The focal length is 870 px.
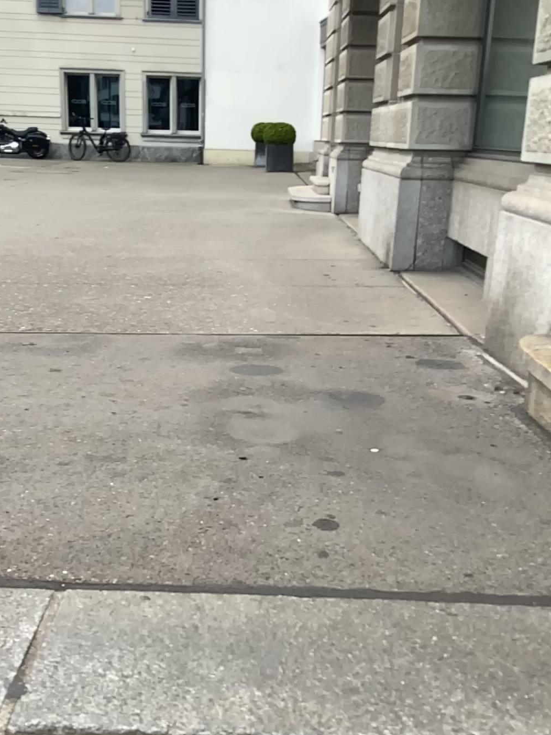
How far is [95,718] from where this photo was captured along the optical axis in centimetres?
108

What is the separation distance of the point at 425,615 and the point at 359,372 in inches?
67.0

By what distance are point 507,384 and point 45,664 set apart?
200cm

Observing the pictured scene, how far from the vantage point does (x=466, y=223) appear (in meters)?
4.78

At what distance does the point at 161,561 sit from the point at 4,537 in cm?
30

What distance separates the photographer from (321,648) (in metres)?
1.24

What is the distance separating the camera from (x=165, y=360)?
10.4 ft

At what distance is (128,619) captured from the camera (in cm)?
129

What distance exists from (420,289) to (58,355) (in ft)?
7.95

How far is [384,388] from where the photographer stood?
2775mm

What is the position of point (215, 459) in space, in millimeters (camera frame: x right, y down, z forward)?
(-142, 215, 2029)

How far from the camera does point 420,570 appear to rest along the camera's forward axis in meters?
1.50

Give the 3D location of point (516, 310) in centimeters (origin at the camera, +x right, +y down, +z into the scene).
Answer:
(76, -18, 279)

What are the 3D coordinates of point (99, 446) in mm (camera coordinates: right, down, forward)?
(-429, 193, 2095)

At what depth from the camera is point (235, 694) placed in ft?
3.71

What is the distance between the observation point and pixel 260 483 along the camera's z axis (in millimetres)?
1873
